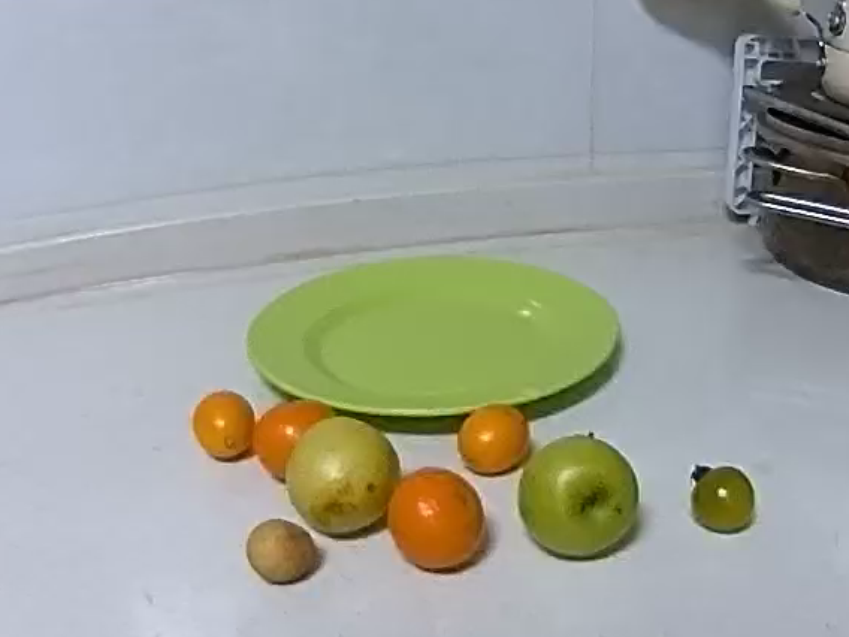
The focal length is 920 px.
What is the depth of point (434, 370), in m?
0.531
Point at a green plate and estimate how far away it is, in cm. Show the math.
Position in the image: (399, 337)
Endpoints: (248, 347), (618, 327)
Span in the image = √((618 − 248)² + (347 − 327)²) = 371 px
Physical span ≈ 21.9 cm
Distance = focal length × physical span ÷ span in the image = 920 × 21.9 ÷ 371 = 54.3 cm
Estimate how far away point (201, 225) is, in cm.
67.3
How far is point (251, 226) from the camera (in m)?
0.685
